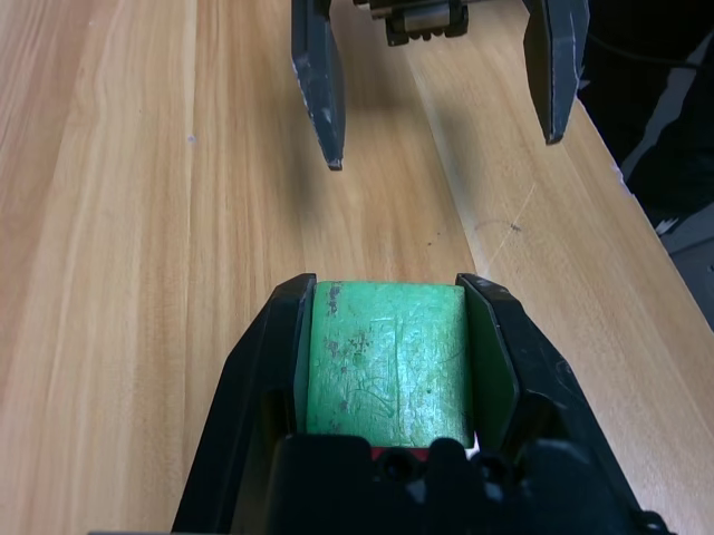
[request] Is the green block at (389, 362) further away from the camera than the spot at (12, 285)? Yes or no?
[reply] no
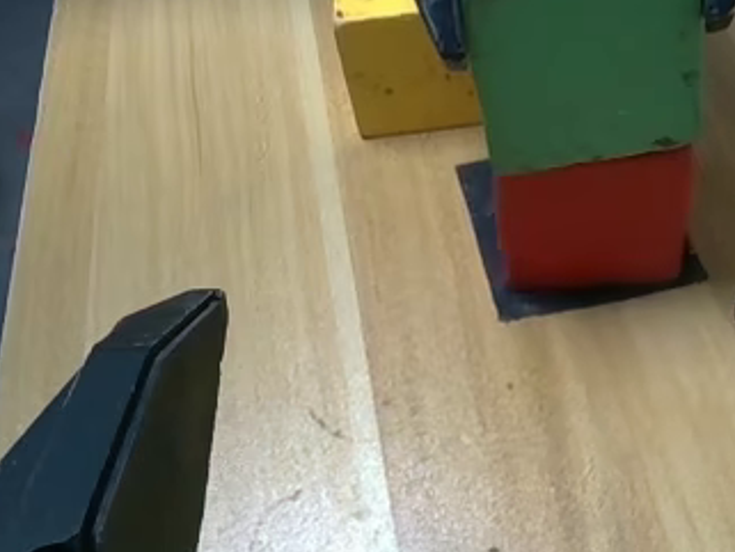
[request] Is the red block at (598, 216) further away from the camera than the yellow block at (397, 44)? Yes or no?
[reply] no
